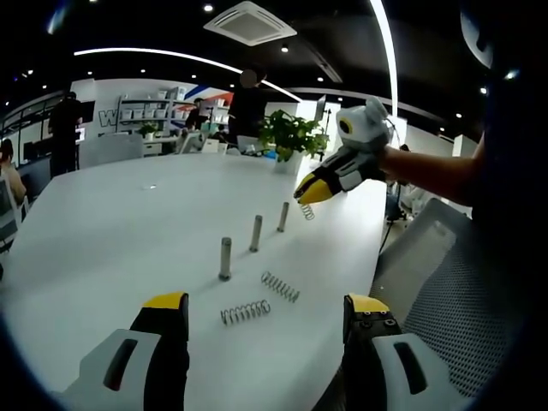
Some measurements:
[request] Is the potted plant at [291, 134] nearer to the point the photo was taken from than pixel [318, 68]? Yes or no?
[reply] yes
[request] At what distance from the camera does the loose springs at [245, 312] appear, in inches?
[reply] roughly 6.9 in
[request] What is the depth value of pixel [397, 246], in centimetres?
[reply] roughly 29.0 cm
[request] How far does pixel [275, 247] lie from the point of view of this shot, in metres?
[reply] roughly 0.305 m
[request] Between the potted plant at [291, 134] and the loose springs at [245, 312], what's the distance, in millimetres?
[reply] roughly 802 mm
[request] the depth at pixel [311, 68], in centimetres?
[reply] roughly 357.3 cm
